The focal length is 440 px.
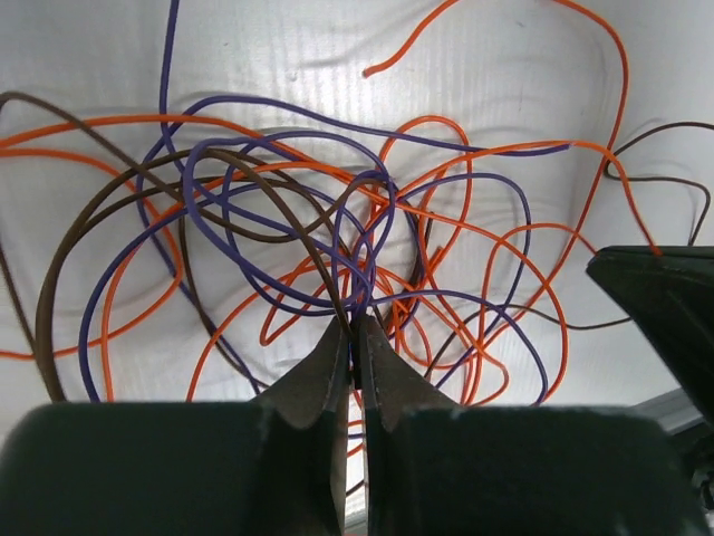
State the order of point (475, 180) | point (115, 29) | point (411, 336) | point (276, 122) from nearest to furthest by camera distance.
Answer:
point (115, 29) → point (276, 122) → point (475, 180) → point (411, 336)

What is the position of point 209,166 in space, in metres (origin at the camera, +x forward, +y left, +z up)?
(0.134, 0.042, 0.034)

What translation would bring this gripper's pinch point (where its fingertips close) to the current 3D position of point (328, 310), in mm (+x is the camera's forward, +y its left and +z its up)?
(13, 4, 5)

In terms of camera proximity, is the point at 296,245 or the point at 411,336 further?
the point at 411,336

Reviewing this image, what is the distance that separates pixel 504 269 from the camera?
196 mm

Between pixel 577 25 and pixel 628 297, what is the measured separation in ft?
0.354

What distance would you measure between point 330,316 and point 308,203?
1.86 inches

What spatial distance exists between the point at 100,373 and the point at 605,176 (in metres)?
0.223

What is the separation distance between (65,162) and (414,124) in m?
0.109

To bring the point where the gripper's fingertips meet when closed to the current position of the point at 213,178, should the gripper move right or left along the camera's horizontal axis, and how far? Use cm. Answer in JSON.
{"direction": "left", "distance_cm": 3.8}

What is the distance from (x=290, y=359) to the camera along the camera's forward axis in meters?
0.176

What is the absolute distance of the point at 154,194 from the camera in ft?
0.426

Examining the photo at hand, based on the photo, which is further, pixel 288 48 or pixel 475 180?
pixel 475 180

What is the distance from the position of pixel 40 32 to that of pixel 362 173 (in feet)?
0.311

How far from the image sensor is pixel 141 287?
143 mm

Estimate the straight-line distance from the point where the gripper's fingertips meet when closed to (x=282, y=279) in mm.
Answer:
27

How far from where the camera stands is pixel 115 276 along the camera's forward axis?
5.40 inches

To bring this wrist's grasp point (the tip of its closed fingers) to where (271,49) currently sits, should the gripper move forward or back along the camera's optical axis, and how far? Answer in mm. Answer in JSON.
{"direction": "back", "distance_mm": 21}

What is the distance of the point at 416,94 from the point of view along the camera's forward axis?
0.149 m

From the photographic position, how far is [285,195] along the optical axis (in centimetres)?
14.6

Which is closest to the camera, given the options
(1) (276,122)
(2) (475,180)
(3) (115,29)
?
(3) (115,29)

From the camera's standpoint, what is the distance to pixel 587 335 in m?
0.239

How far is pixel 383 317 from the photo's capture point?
183mm

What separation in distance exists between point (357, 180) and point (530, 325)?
126 millimetres

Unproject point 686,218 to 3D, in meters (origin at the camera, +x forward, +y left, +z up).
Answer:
(0.227, -0.185, 0.032)

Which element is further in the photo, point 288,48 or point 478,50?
point 478,50

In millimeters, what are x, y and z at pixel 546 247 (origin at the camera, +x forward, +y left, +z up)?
(199, -94, 14)
